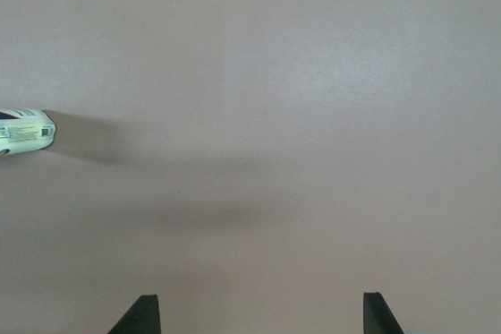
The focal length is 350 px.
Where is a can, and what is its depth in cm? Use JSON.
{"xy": [25, 131], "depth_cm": 55.8}
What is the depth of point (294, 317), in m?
0.712
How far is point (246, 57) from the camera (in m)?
0.611
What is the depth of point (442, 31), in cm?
60.1
